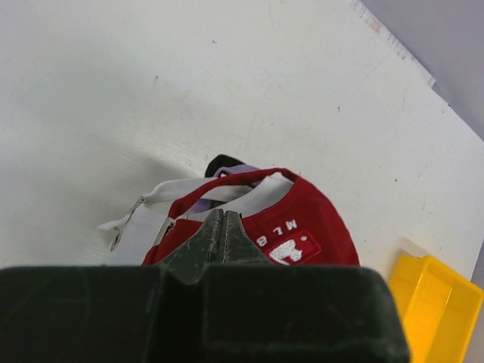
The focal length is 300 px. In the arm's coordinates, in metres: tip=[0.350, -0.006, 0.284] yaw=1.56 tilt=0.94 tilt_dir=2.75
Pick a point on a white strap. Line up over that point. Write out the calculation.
White strap: pixel (140, 215)
Going straight down, the gripper lands at: (187, 205)
Gap right in the picture ≈ -0.026 m
Gap up in the picture ≈ -0.010 m
Picture right, in the arm's axes = (cos(yaw), sin(yaw)) = (cos(1.56), sin(1.56)) = (0.011, 1.000)
Picture up, in the arm's axes = (-sin(yaw), cos(yaw)) = (-1.000, 0.011)
Move = gap right · picture right + gap up · picture up = -0.026 · (0.011, 1.000) + (-0.010) · (-1.000, 0.011) = (0.010, -0.026) m
New position = tip + move = (0.350, -0.006) + (0.010, -0.026) = (0.360, -0.032) m
Length of the move = √(0.010² + (-0.026)²) = 0.028 m
Lined up to begin with (within 0.02 m)? 0.028 ≥ 0.02, so no
